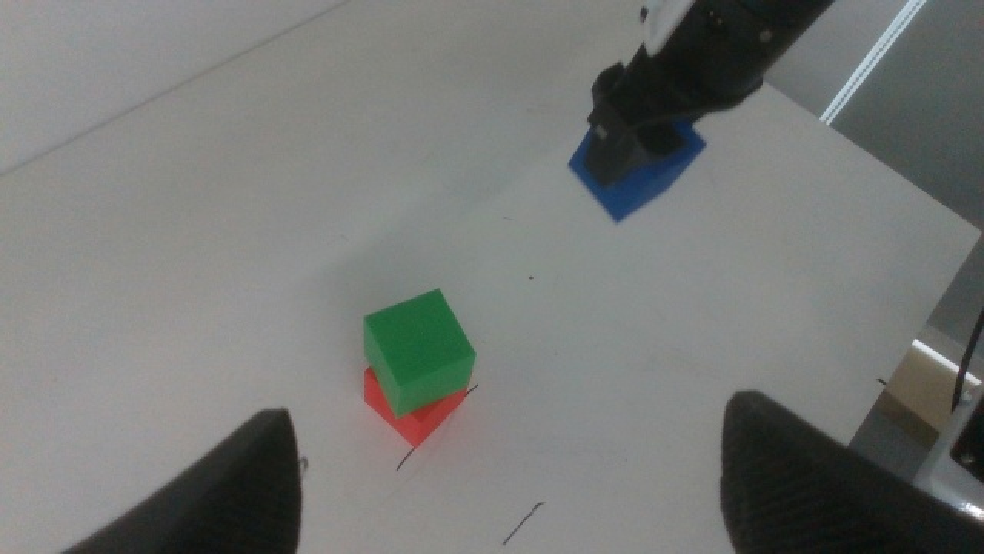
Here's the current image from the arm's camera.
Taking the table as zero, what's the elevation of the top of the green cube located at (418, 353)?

Around 4.4 in.

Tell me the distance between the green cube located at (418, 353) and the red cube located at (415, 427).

Around 3.0 in.

